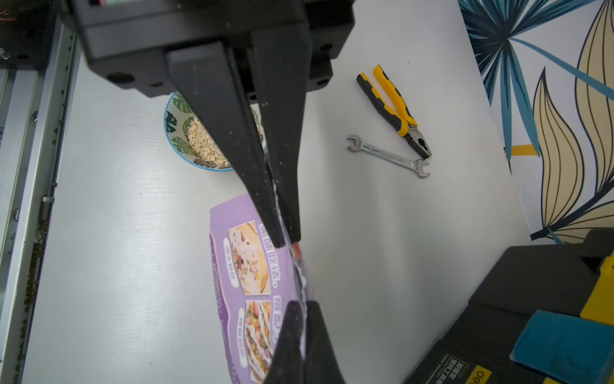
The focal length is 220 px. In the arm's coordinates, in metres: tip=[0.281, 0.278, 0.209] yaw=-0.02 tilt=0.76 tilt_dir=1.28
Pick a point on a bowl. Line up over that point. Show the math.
Bowl: pixel (176, 133)
Going straight down, the gripper lands at: (265, 272)
Gap right in the image ≈ -0.115 m
Gap up in the image ≈ 0.148 m
Image right, in the arm's axes = (cos(yaw), sin(yaw)) = (cos(-0.02), sin(-0.02)) = (1.000, -0.020)
Image up, in the arm's axes = (-sin(yaw), cos(yaw)) = (0.020, 1.000)
Move = gap right × image right + gap up × image up = -0.115 × (1.000, -0.020) + 0.148 × (0.020, 1.000) = (-0.112, 0.150) m
Goal = tip + move = (0.281, 0.278) + (-0.112, 0.150) = (0.169, 0.428) m
Distance to move = √((-0.112)² + 0.150²) = 0.187 m
Lined up to begin with (within 0.02 m)? 0.187 ≥ 0.02, so no
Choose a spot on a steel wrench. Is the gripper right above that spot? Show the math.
Steel wrench: pixel (387, 156)
Going straight down, the gripper lands at: (265, 272)
Gap right in the image ≈ 0.190 m
Gap up in the image ≈ 0.168 m
Image right, in the arm's axes = (cos(yaw), sin(yaw)) = (cos(-0.02), sin(-0.02)) = (1.000, -0.020)
Image up, in the arm's axes = (-sin(yaw), cos(yaw)) = (0.020, 1.000)
Move = gap right × image right + gap up × image up = 0.190 × (1.000, -0.020) + 0.168 × (0.020, 1.000) = (0.193, 0.164) m
Goal = tip + move = (0.281, 0.278) + (0.193, 0.164) = (0.474, 0.442) m
Distance to move = √(0.193² + 0.164²) = 0.253 m
Lined up (within 0.02 m)? 0.253 ≥ 0.02, so no
